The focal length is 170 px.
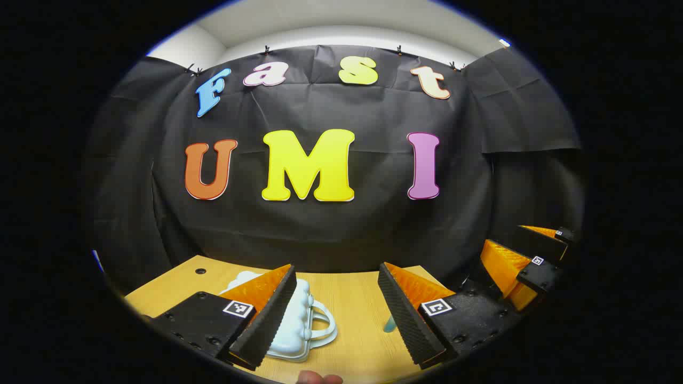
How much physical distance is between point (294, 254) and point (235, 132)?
59.6 cm

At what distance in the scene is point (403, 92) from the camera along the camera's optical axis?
587 mm

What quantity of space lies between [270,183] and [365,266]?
19.79 inches

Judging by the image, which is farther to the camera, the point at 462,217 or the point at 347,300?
the point at 462,217

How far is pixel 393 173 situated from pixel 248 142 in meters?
0.562

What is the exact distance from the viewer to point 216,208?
21.47 inches

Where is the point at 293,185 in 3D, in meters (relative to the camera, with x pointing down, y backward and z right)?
(-0.033, -0.563, -0.162)

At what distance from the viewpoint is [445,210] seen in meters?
0.604

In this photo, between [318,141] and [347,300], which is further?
[318,141]

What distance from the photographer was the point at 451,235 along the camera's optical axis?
1.990ft

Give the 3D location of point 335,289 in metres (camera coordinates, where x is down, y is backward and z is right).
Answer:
(0.381, -0.505, -0.018)

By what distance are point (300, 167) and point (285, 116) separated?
9.46 inches

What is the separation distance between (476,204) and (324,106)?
0.829 meters

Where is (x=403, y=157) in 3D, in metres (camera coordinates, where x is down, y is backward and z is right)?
(-0.154, -0.589, 0.236)

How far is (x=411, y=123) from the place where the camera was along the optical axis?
0.590m

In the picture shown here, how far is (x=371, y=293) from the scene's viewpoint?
47.9 cm

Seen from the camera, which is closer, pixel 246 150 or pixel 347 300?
pixel 347 300

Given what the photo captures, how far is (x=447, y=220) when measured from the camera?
605mm

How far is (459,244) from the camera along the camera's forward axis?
60.8 centimetres

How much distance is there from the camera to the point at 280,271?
0.116 metres

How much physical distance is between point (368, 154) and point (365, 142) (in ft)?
0.174
